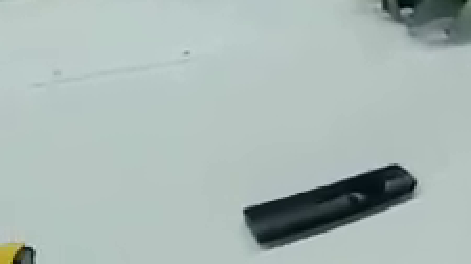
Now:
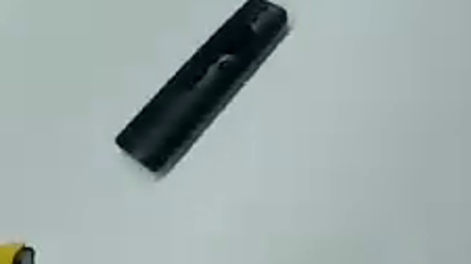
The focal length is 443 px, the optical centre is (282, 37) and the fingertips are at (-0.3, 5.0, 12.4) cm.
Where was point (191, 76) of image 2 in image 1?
[323, 195]
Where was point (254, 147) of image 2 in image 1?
[346, 263]
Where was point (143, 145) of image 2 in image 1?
[264, 222]
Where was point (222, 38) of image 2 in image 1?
[360, 181]
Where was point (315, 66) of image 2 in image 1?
[424, 227]
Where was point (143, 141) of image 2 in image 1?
[265, 220]
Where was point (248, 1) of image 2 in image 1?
[390, 165]
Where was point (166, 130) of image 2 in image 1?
[286, 221]
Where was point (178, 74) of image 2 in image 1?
[313, 191]
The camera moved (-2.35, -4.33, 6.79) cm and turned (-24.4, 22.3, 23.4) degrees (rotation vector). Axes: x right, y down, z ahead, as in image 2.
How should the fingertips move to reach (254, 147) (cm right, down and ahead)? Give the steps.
Match in image 1: (346, 263)
Lens distortion: too large to triangulate
Depth ≈ 26.3 cm
Right of the camera ≈ -1.7 cm
Down from the camera ≈ 6.7 cm
Offset = (right, down, depth) − fingertips = (-1.7, 6.7, 26.3) − (-0.3, 5.0, 12.4) = (-1.4, 1.7, 13.9) cm
Would the fingertips close on that exact spot? no
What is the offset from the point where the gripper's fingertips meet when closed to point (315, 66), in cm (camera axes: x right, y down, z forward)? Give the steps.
Match in image 1: (424, 227)
Lens distortion: too large to triangulate
Depth ≈ 30.2 cm
Right of the camera = (x − centre x) × depth / focal length = (315 − 282) × 30.2 / 443 = 2.2 cm
Down from the camera = (y − centre y) × depth / focal length = (66 − 37) × 30.2 / 443 = 2.0 cm
Offset = (right, down, depth) − fingertips = (2.2, 2.0, 30.2) − (-0.3, 5.0, 12.4) = (2.5, -3.0, 17.8) cm
Would the fingertips close on that exact spot? no
